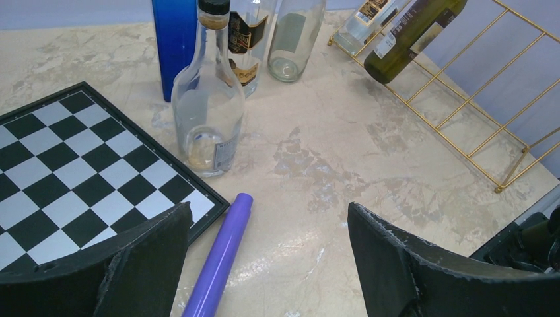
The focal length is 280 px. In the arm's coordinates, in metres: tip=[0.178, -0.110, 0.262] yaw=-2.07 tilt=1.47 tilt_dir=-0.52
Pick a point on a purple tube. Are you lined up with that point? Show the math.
Purple tube: at (203, 303)
Where the gripper would land if lowered vertically: (229, 298)
Error right in the picture: about -0.030 m
Error up in the picture: about -0.012 m
Picture right, in the arm's axes = (cos(yaw), sin(yaw)) = (cos(-2.07), sin(-2.07)) = (-0.479, -0.878)
Picture up, in the arm's axes = (-sin(yaw), cos(yaw)) = (0.878, -0.479)
Move = error right * picture right + error up * picture up = -0.030 * (-0.479, -0.878) + (-0.012) * (0.878, -0.479) = (0.004, 0.032) m
Goal = tip + move = (0.178, -0.110) + (0.004, 0.032) = (0.182, -0.078) m
Length of the move = sqrt(0.004^2 + 0.032^2) = 0.032 m
Lined up (within 0.02 m)? 0.032 >= 0.02, so no
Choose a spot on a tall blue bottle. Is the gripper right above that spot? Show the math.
Tall blue bottle: at (175, 20)
Where the gripper would land if lowered vertically: (229, 298)
Error right in the picture: about -0.119 m
Error up in the picture: about 0.312 m
Picture right, in the arm's axes = (cos(yaw), sin(yaw)) = (cos(-2.07), sin(-2.07)) = (-0.479, -0.878)
Picture up, in the arm's axes = (-sin(yaw), cos(yaw)) = (0.878, -0.479)
Move = error right * picture right + error up * picture up = -0.119 * (-0.479, -0.878) + 0.312 * (0.878, -0.479) = (0.331, -0.045) m
Goal = tip + move = (0.178, -0.110) + (0.331, -0.045) = (0.509, -0.155) m
Length of the move = sqrt(0.331^2 + (-0.045)^2) = 0.334 m
Lined up (within 0.02 m)? 0.334 >= 0.02, so no
